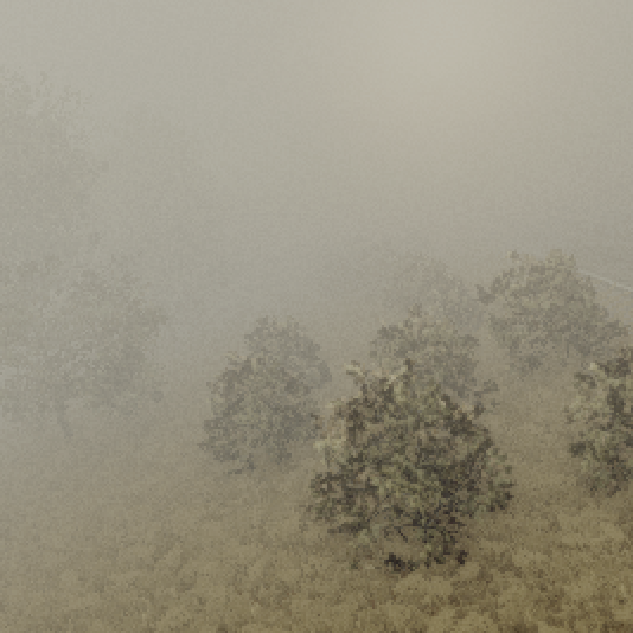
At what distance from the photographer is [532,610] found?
12.0 m

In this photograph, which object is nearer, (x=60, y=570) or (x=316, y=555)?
(x=316, y=555)

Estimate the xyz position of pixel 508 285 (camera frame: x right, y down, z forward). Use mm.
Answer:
(5391, -891, 23182)

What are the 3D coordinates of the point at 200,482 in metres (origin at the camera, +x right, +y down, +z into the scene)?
(-3.64, 5.01, 22.59)

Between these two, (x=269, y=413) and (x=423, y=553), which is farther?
(x=269, y=413)

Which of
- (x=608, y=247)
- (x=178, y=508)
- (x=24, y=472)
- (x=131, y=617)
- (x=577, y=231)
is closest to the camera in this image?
(x=131, y=617)

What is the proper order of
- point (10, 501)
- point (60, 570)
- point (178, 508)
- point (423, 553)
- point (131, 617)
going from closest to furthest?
point (423, 553), point (131, 617), point (60, 570), point (178, 508), point (10, 501)

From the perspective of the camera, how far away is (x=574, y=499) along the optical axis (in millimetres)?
15189

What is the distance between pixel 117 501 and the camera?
24.7 meters

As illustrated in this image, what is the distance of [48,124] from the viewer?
32758 millimetres

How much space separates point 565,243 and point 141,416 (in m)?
26.3

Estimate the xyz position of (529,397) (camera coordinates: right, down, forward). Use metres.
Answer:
(5.42, 2.14, 21.02)

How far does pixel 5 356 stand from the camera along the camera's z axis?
32.7m

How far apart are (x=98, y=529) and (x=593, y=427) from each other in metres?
14.7

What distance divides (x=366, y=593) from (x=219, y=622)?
300 cm

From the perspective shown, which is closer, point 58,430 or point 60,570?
point 60,570

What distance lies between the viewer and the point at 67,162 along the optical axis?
33.6 meters

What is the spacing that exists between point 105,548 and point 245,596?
671 centimetres

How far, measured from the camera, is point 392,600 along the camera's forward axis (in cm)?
1341

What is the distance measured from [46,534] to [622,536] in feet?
53.4

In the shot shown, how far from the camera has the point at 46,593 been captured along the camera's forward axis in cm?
1809

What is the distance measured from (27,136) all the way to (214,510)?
21988mm
